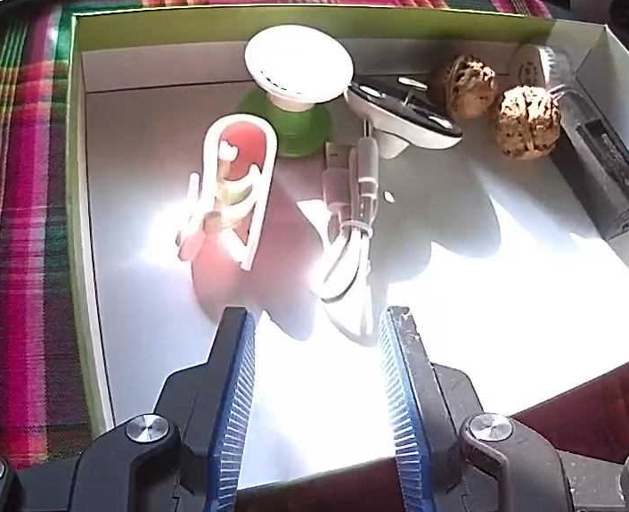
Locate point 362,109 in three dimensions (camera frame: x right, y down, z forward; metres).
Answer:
(0.016, -0.048, 0.176)

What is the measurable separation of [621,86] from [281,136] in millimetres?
171

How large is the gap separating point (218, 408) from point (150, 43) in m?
0.14

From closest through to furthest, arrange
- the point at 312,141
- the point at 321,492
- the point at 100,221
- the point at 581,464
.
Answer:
the point at 581,464 → the point at 321,492 → the point at 100,221 → the point at 312,141

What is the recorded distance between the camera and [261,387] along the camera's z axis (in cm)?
14.4

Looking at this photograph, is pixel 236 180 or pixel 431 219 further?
pixel 431 219

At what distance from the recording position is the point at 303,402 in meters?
0.14

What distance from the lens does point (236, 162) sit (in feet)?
0.53

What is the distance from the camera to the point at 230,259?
16.1cm

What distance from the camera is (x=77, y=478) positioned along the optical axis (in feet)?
0.23

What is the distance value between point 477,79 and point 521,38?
0.05 metres

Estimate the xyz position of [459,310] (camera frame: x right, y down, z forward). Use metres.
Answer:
(0.046, 0.018, 0.170)

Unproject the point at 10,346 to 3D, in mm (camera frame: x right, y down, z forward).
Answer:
(-83, 27, 134)

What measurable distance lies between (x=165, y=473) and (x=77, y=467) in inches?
0.53

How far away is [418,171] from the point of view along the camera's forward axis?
19.6 cm

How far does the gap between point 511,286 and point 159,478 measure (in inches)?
5.47

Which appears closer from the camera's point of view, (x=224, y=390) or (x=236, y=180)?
(x=224, y=390)

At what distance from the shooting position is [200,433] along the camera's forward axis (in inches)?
3.27

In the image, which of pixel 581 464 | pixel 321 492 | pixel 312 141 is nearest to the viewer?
pixel 581 464

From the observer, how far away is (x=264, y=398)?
14.3cm

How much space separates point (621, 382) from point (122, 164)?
186 mm

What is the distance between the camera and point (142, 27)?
0.17 meters
